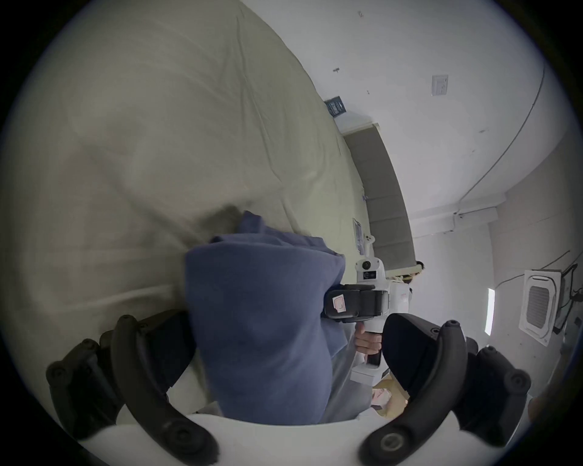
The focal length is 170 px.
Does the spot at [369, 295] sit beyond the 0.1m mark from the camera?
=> Yes
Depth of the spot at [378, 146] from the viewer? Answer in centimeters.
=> Around 109.4cm
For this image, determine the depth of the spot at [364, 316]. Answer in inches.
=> Around 7.0in
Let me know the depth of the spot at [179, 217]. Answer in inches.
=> Around 3.4in
